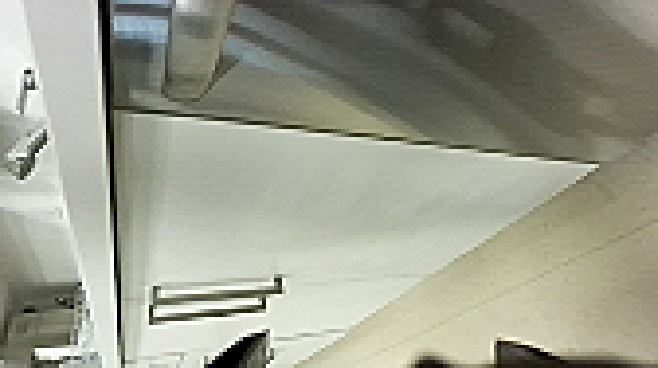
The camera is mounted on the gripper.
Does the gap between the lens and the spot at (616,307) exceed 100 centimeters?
No.
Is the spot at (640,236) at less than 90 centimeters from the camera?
Yes.
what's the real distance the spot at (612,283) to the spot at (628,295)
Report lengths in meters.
About 0.029 meters.
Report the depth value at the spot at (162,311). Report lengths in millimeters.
About 730 millimeters.
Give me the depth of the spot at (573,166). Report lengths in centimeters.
About 67.2 centimeters.
